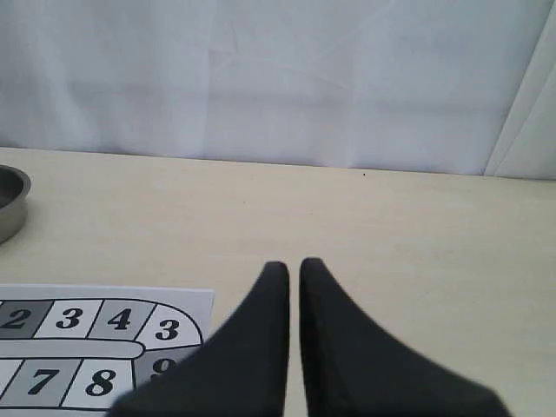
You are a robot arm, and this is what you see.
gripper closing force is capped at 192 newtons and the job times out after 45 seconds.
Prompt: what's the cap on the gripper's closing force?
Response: the closing force is capped at 192 newtons.

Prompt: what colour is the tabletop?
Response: light beige

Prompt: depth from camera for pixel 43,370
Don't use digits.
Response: Thirteen inches.

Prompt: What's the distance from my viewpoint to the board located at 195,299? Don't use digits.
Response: Seventeen inches.

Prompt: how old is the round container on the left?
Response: can't tell from the photo

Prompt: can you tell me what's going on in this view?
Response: the camera is looking across a mostly empty tabletop with a plain backdrop behind it. there's a flat board or sheet with numbers in the lower left and part of a round metal container at the left edge. the dark gripper pokes in from the bottom.

